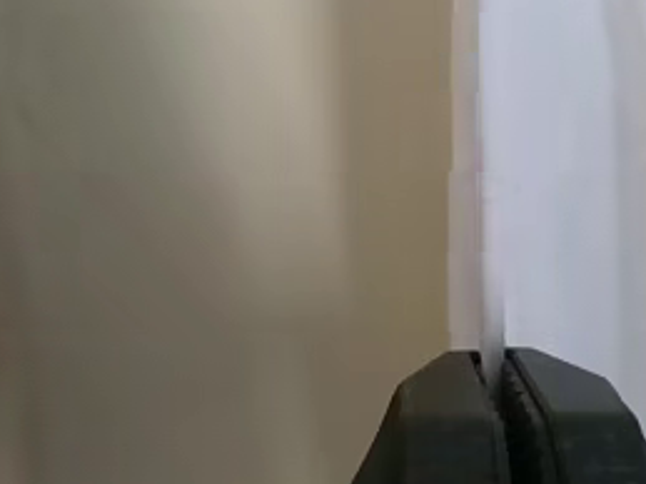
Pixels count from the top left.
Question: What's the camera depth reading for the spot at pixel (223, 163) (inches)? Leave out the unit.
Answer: 5.5

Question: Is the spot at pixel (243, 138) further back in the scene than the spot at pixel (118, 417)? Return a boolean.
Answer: True

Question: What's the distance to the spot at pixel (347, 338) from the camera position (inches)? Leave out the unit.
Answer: 5.6

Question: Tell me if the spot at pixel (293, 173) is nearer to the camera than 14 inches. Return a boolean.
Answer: True

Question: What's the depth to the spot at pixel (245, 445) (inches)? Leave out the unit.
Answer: 5.1

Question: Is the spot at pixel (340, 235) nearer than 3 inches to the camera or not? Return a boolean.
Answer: False

